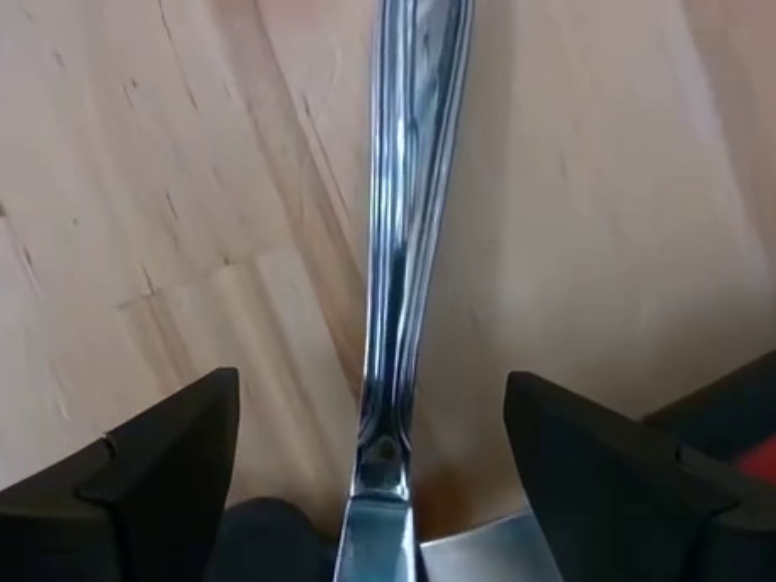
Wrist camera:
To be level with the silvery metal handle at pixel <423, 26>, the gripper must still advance 2.8 cm.
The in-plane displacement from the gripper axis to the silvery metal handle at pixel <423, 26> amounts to 0.9 cm to the right and 7.2 cm up.
